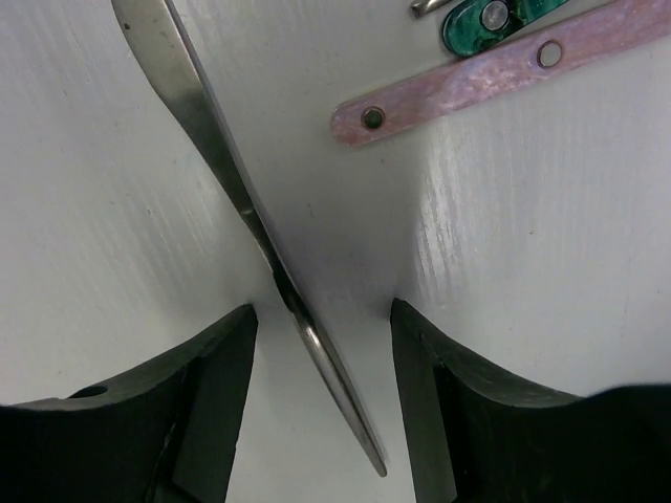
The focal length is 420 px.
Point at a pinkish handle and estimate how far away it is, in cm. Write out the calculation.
Location: (619, 26)
Edges: (495, 49), (510, 90)
Size in pixels = √((510 − 495)² + (90 − 49)²) = 44 px
Real size ≈ 1.1 cm
Depth = focal length × real size / size in pixels = 420 × 1.1 / 44 = 10.5 cm
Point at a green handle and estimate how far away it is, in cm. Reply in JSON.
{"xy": [467, 37], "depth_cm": 10.3}
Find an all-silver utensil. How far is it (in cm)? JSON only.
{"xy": [150, 23], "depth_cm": 10.6}
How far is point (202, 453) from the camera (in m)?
0.09
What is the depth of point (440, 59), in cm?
11.0
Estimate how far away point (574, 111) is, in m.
0.12
